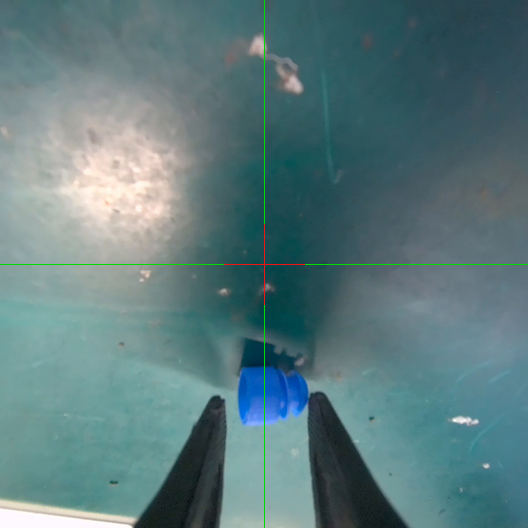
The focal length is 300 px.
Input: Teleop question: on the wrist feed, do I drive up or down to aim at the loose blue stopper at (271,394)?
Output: Shift up, then it points at the loose blue stopper at (271,394).
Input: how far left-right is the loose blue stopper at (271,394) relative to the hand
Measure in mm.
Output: Approximately 3 millimetres to the right.
